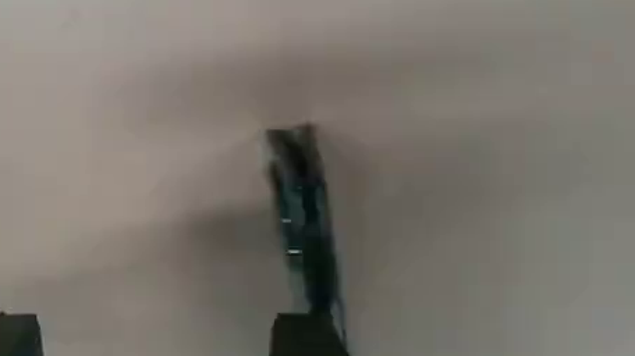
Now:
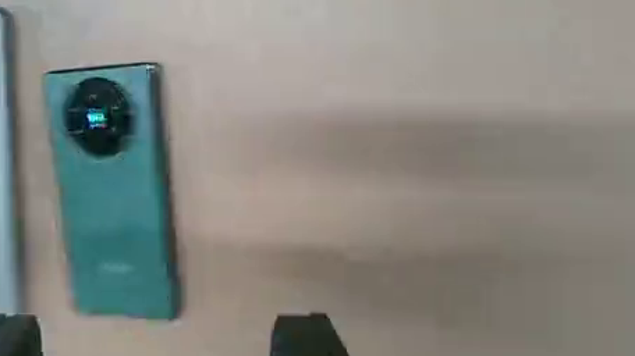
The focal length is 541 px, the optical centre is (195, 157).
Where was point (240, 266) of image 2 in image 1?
out of view
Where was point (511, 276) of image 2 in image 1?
out of view
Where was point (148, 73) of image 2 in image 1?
out of view
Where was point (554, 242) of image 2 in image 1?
out of view
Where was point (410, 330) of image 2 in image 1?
out of view
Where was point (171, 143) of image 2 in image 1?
out of view
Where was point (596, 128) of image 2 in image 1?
out of view
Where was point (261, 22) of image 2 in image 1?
out of view
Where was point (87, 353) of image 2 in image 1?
out of view
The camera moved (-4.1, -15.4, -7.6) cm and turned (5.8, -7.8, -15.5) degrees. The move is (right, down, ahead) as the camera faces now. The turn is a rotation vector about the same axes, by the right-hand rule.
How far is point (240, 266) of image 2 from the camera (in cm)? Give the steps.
In image 1: out of view, so can't triangulate
Depth ≈ 32.1 cm
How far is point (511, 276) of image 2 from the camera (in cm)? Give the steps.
In image 1: out of view, so can't triangulate
Depth ≈ 28.0 cm
